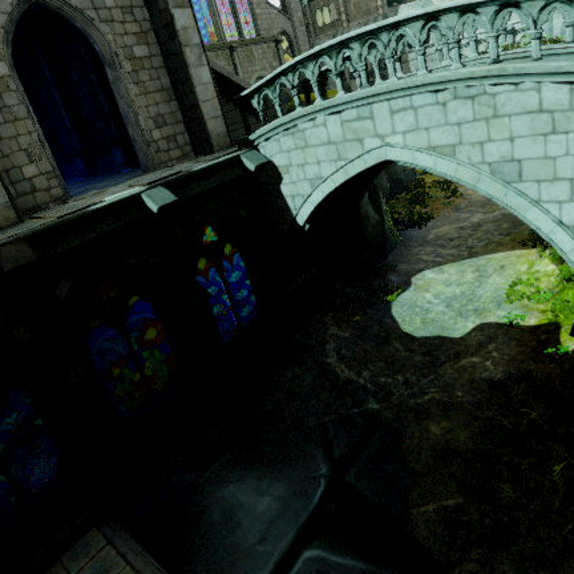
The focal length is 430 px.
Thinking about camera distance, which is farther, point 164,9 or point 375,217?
point 375,217

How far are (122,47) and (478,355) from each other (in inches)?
503

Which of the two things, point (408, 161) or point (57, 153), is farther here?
point (57, 153)

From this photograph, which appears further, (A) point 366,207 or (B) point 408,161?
(A) point 366,207

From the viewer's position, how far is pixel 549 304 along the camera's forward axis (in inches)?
448

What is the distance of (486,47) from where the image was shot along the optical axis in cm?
3876

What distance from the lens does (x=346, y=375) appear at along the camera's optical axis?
38.1 feet

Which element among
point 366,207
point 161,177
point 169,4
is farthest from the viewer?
point 366,207

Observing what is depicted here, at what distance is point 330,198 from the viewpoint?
1127 centimetres

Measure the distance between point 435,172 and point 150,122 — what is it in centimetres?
839

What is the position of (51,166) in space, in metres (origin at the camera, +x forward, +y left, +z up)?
(10.52, 6.01, 3.11)

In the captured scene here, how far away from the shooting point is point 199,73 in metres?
12.2

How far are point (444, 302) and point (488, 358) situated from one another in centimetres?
311

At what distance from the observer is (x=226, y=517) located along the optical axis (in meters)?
9.24

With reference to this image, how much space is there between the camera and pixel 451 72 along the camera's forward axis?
25.2ft

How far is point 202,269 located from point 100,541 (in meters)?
11.9

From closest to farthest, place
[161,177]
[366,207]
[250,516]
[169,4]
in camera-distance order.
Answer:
1. [250,516]
2. [161,177]
3. [169,4]
4. [366,207]

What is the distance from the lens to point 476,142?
26.9 ft

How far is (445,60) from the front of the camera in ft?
34.9

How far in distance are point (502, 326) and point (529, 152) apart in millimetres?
5406

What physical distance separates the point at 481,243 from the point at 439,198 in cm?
689

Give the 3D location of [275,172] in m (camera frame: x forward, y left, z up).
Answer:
(11.90, 0.32, 3.35)

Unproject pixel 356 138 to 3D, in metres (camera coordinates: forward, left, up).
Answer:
(9.78, -1.65, 3.55)
